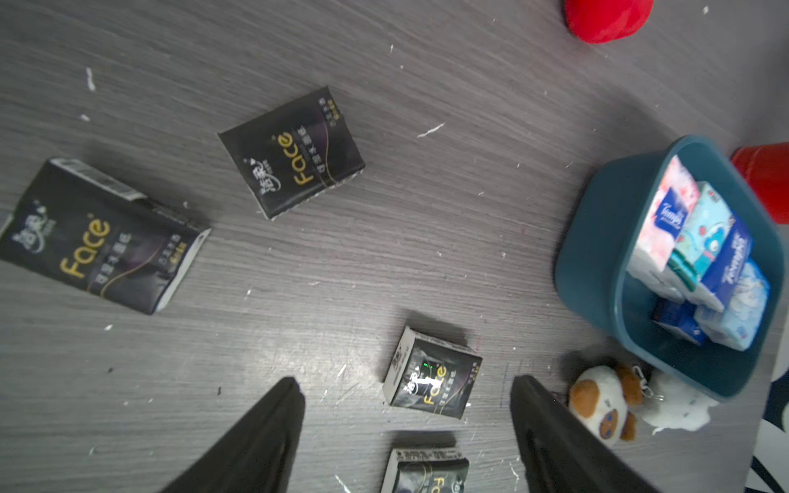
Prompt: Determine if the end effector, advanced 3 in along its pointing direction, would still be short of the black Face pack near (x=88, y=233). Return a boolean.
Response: False

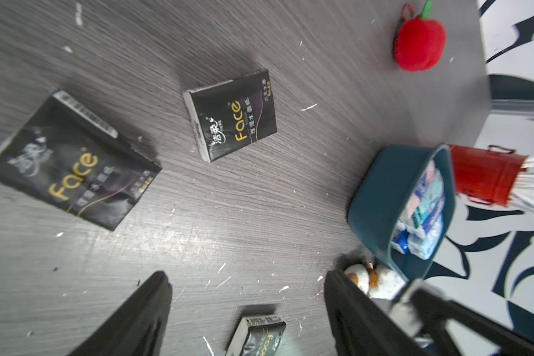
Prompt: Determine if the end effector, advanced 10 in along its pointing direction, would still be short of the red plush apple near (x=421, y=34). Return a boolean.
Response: False

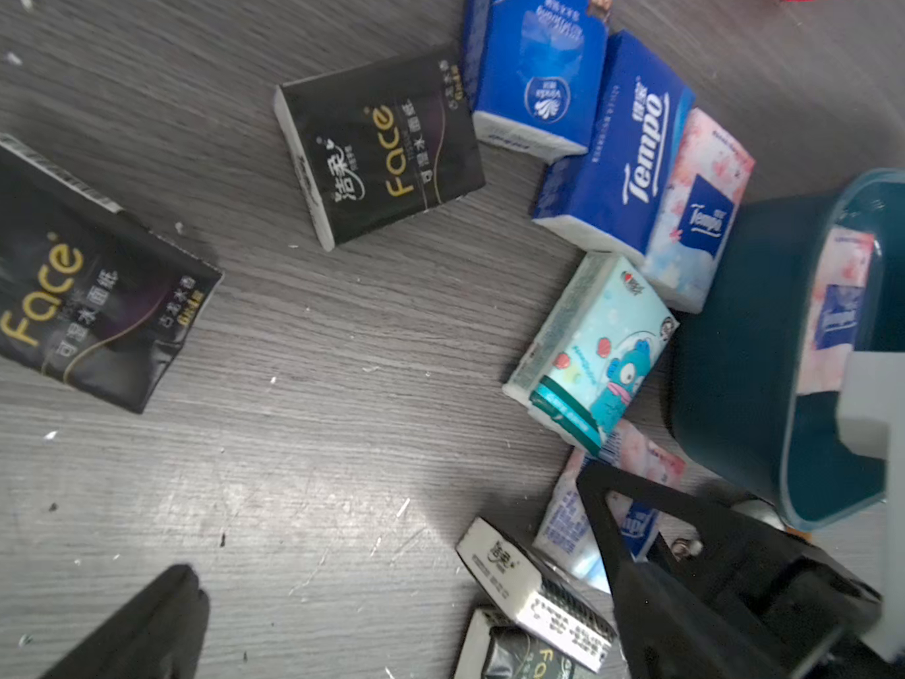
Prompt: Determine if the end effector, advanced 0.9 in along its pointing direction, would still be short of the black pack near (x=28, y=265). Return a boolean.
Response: True

